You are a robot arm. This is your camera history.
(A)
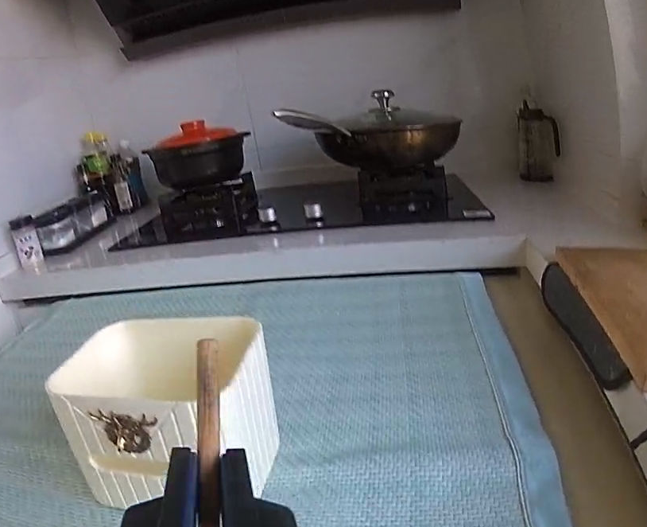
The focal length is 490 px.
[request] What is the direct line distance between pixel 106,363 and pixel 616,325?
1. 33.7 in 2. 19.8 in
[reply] 2
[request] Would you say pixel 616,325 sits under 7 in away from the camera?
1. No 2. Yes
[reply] 1
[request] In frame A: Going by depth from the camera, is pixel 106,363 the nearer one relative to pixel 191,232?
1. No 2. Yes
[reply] 2
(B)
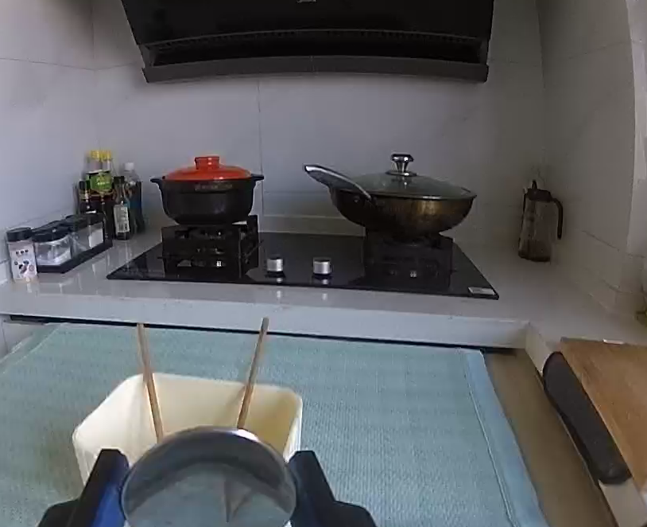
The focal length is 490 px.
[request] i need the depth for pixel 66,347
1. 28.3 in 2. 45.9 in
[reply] 1
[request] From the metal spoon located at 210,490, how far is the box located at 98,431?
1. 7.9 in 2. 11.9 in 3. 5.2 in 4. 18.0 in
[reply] 2
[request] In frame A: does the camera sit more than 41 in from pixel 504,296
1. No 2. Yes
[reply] 1
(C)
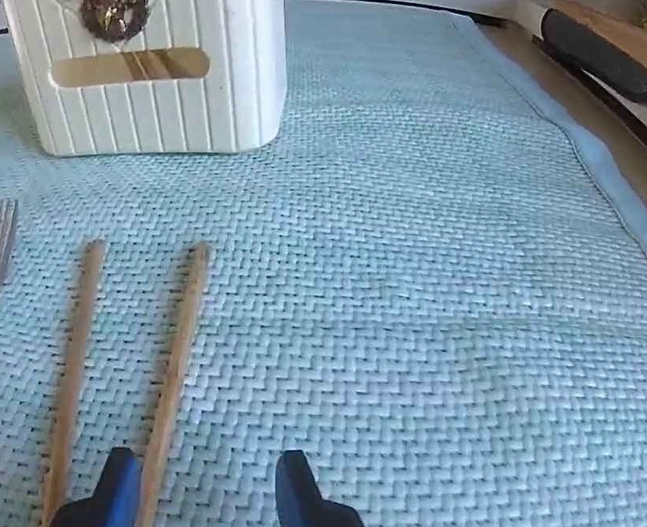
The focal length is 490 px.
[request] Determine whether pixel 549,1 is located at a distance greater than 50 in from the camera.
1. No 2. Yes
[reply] 1
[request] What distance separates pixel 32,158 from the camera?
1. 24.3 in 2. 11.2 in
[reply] 2
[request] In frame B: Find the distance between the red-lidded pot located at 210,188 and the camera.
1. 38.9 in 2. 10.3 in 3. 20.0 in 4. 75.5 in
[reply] 1
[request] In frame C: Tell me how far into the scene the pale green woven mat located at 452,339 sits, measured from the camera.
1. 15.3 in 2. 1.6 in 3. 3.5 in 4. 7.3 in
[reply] 4
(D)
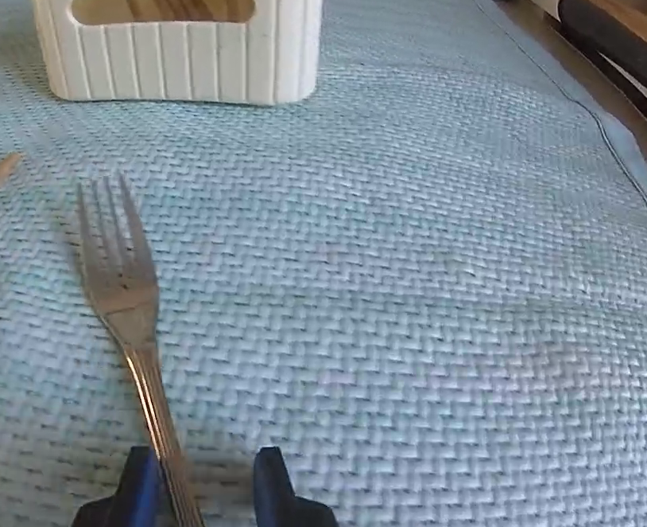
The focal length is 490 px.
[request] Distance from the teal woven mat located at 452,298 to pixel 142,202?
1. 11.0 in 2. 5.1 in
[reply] 2
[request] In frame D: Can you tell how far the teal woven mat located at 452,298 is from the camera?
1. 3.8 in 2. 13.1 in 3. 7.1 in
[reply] 3
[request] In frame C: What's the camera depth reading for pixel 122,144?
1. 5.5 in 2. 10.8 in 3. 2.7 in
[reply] 2
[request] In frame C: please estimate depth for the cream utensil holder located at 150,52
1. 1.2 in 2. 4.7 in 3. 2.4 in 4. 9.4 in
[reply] 4
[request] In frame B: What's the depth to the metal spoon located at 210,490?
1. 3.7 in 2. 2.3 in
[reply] 1
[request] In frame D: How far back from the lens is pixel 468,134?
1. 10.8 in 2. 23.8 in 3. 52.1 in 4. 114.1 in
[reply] 1
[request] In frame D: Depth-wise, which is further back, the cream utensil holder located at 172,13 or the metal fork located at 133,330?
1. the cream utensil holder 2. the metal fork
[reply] 1
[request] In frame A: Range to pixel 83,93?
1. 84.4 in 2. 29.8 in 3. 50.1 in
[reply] 3
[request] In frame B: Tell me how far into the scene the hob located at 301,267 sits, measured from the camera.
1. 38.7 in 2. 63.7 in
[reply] 1
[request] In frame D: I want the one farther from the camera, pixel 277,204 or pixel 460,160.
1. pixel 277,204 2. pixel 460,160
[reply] 2
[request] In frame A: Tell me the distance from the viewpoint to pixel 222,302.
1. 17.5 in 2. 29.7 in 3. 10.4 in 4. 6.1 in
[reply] 2
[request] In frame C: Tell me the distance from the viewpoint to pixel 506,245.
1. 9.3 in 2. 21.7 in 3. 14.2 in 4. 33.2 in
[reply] 1
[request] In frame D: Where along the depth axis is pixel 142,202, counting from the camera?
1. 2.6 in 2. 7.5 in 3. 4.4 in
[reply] 2
